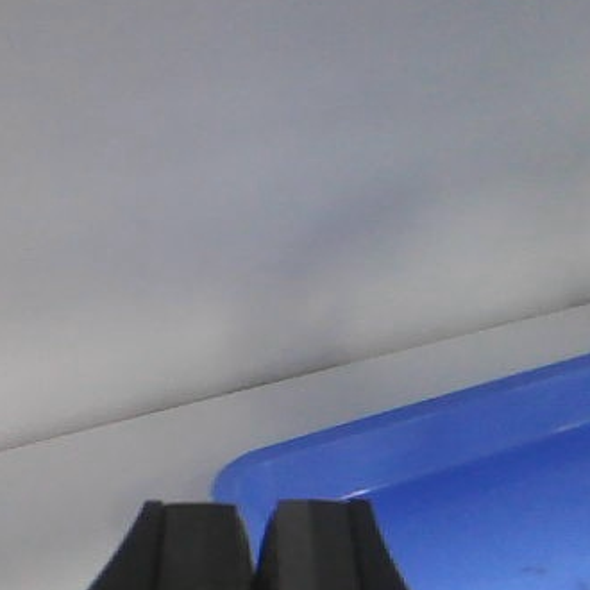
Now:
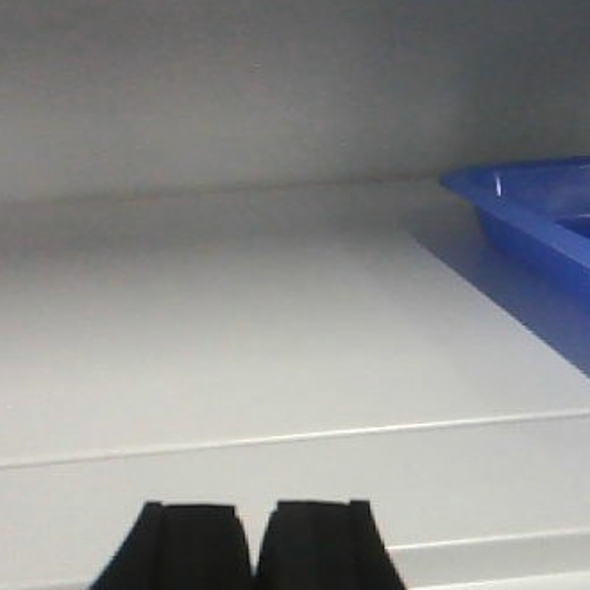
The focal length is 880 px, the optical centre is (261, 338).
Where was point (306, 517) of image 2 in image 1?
on the gripper
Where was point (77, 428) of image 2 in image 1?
out of view
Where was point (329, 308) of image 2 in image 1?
out of view
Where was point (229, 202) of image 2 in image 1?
[10, 492]
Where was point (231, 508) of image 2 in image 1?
on the gripper
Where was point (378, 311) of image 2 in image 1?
out of view
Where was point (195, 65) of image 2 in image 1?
out of view
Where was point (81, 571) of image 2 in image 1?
out of view
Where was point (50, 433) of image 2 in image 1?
out of view
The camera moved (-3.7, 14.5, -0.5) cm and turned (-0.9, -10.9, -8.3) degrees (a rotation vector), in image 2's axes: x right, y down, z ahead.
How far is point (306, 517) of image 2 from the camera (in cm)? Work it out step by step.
Match in image 1: it moves with the camera, so can't triangulate
Depth ≈ 10.7 cm
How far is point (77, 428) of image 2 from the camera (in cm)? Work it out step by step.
Match in image 1: out of view, so can't triangulate
Depth ≈ 25.0 cm
